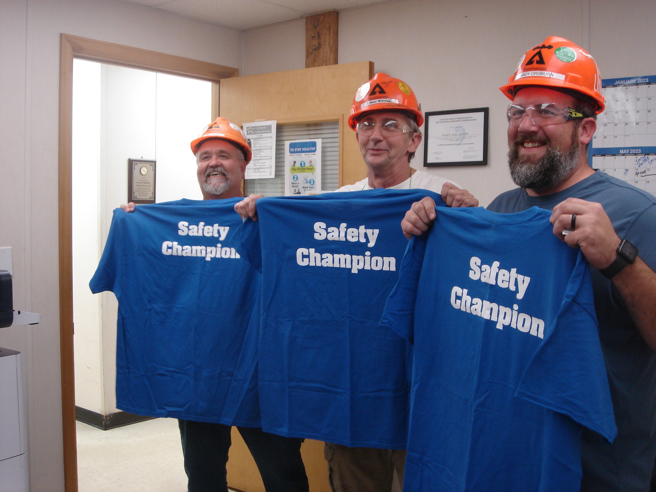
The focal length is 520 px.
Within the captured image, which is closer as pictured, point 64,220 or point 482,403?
point 482,403

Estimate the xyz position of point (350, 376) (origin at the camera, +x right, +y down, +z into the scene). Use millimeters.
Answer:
(67, 396, 1589)

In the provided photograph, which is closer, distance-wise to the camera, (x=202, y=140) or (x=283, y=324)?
(x=283, y=324)

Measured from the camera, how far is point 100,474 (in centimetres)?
313

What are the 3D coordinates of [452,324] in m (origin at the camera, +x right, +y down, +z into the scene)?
(0.31, 0.20, 1.31)

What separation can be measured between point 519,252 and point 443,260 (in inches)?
9.6

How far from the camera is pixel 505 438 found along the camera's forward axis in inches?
45.1

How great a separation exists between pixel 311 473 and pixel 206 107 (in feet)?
10.2

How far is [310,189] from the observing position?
9.96ft

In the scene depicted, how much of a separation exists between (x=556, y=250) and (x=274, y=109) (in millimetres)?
2325

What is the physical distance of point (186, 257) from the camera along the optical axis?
188 centimetres

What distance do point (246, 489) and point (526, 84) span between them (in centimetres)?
260

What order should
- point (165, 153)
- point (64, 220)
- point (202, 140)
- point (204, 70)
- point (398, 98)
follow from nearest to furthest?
point (398, 98) < point (202, 140) < point (64, 220) < point (204, 70) < point (165, 153)

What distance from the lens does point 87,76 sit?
3754 millimetres

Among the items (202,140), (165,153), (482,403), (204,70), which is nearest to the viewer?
(482,403)

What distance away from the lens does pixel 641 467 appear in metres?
1.13

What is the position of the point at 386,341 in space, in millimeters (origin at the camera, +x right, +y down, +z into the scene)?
(174, 284, 1551)

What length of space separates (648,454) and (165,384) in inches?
57.9

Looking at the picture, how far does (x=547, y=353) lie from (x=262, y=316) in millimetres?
919

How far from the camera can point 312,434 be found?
1635 mm

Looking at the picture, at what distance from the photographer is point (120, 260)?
6.43 feet

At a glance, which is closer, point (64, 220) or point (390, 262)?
point (390, 262)

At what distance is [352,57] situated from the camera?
2.96 meters
